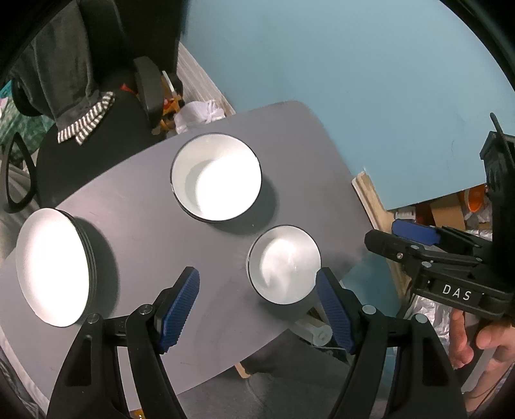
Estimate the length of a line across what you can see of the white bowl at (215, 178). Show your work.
Actual size ≈ 11.6 cm
Opposite edges: (215, 133), (215, 221)
Size in the image = 221 - 133 = 88 px
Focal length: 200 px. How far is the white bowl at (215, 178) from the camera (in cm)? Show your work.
Distance from the camera = focal length * actual size / size in the image = 200 * 11.6 / 88 = 26.4 cm
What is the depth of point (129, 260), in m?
0.238
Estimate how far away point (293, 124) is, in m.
0.378
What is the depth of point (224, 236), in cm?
29.2
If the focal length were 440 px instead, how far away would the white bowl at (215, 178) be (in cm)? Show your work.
Distance from the camera = focal length * actual size / size in the image = 440 * 11.6 / 88 = 58.0 cm
